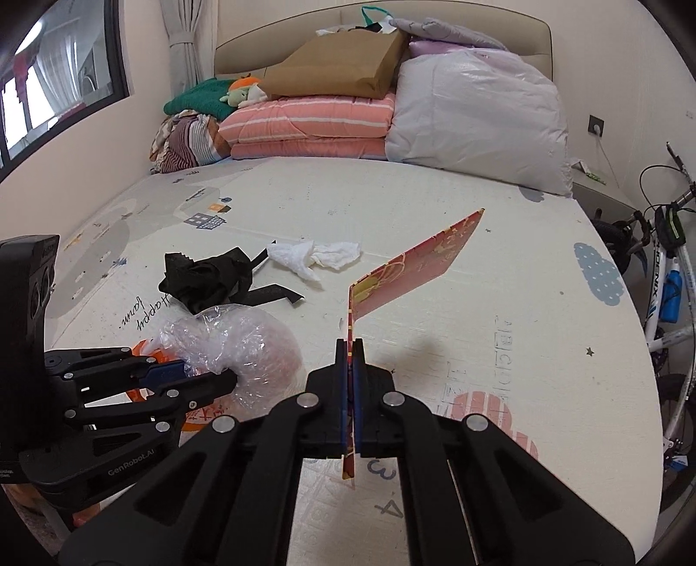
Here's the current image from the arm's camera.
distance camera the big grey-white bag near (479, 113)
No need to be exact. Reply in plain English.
The range from the camera to the big grey-white bag near (479, 113) is 0.47 m.

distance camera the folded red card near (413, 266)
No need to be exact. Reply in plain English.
The range from the camera to the folded red card near (413, 266) is 0.17 m.

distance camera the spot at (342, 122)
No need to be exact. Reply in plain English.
The range from the camera to the spot at (342, 122) is 0.62 m.

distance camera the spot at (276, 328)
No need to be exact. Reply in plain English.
The range from the camera to the spot at (276, 328) is 0.17 m.

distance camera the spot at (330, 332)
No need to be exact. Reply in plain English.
The range from the camera to the spot at (330, 332) is 0.29 m.

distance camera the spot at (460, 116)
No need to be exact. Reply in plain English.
The range from the camera to the spot at (460, 116) is 0.49 m.

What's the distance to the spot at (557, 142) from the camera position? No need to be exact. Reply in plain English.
From where the picture was taken, the spot at (557, 142) is about 0.43 m away.

